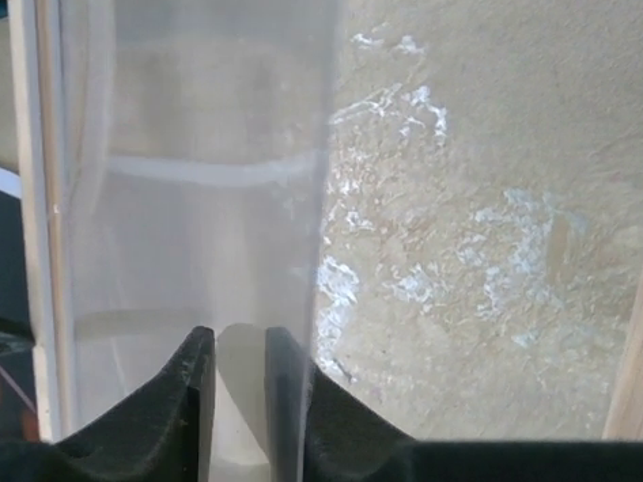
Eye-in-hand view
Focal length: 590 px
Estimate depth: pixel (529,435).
215 mm.
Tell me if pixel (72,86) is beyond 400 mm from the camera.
No.
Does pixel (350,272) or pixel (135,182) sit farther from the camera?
Pixel (135,182).
